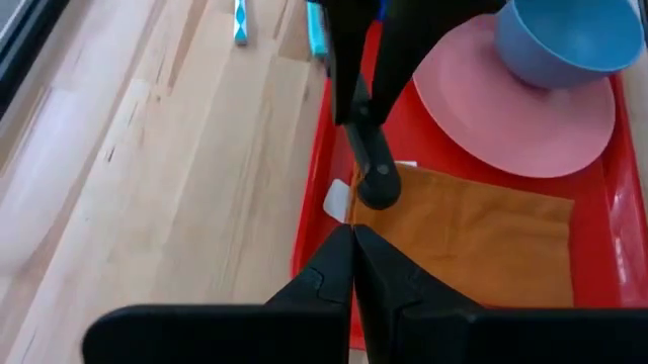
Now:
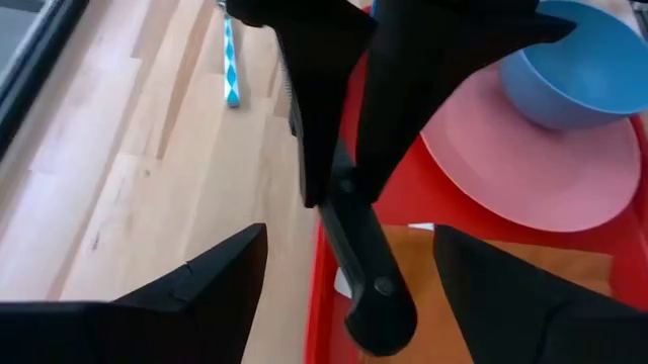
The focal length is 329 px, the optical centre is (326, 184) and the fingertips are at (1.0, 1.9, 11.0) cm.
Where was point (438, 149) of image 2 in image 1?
[430, 98]
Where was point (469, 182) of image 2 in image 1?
[455, 130]
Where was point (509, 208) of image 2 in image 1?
[489, 154]
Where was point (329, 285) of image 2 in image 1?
[318, 204]
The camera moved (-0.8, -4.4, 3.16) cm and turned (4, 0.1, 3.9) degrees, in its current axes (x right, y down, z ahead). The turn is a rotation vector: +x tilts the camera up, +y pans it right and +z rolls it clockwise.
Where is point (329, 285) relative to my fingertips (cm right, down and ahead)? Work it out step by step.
Same point in image 1: (318, 204)
Lens distortion: small
Corrected for the turn = (318, 204) rotated by (-4, -0.1, -3.9) degrees = (320, 228)
Parallax in y = 228 - 285 = -57 px
Pixels from centre = 228 - 184 = 44 px
Depth = (focal length × move down - pixels from centre × move ahead) / parallax = (329 × (-4.4) - 44 × 3.16) / (-57) = (-1447.6 - 139.04) / (-57) = -1586.64 / (-57) = 27.8 cm
Right of the camera = (x - centre x) × depth / focal length = (329 - 326) × 27.8 / 329 = 0.3 cm
Down from the camera = (y - centre y) × depth / focal length = (285 - 184) × 27.8 / 329 = 8.5 cm
Offset = (right, down, depth) - fingertips = (0.3, 8.5, 27.8) - (1.0, 1.9, 11.0) = (-0.7, 6.6, 16.8) cm
Between the fingers? no
